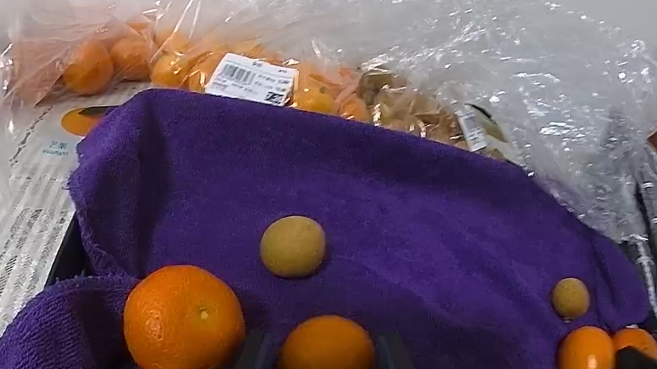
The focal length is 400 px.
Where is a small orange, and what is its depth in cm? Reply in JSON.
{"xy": [326, 365], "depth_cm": 11.3}
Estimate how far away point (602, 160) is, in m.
0.275
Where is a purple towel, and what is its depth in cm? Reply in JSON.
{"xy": [396, 208], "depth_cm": 23.2}
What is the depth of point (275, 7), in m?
0.266
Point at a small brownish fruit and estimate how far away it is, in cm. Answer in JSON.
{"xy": [570, 298], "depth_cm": 20.0}
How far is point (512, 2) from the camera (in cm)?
25.5
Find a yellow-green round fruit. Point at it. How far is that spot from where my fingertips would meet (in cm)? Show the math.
Where the fingertips would meet: pixel (324, 345), depth ≈ 13.1 cm
Yellow-green round fruit: pixel (293, 245), depth ≈ 16.0 cm
Ahead = object depth - fingertip depth = 16.0 - 13.1 = 2.9 cm
Right of the fingertips ≈ -1.3 cm
Down from the fingertips ≈ -3.4 cm
Straight-line distance = √(ahead² + right² + down²) = √(2.9² + (-1.3)² + (-3.4)²) = 4.7 cm
